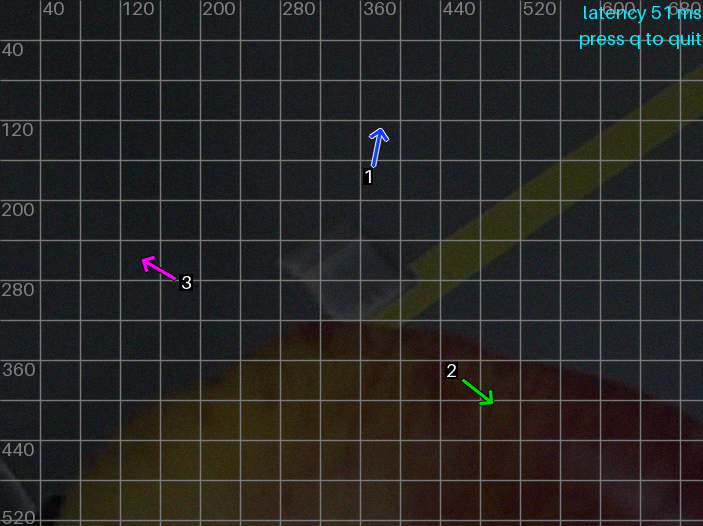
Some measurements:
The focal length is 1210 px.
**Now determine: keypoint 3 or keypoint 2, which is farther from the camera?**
keypoint 3

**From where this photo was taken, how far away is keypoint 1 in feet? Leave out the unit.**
4.6

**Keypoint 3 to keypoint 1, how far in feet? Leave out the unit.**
1.0

